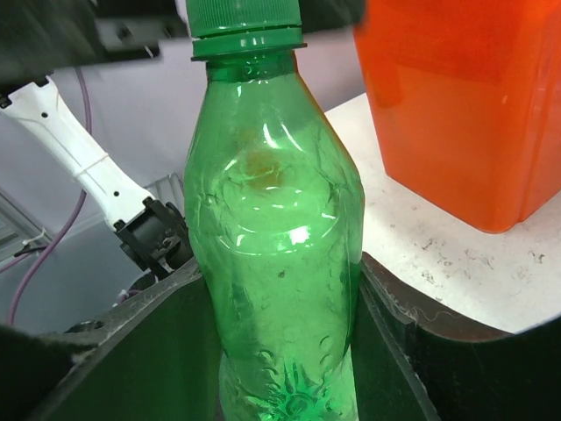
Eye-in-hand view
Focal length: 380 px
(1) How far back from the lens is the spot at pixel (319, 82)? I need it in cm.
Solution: around 83.2 cm
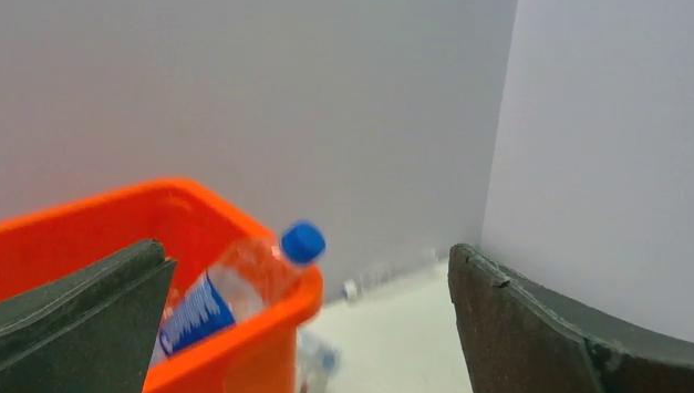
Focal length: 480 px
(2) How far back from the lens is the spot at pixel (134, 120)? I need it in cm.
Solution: around 62.2 cm
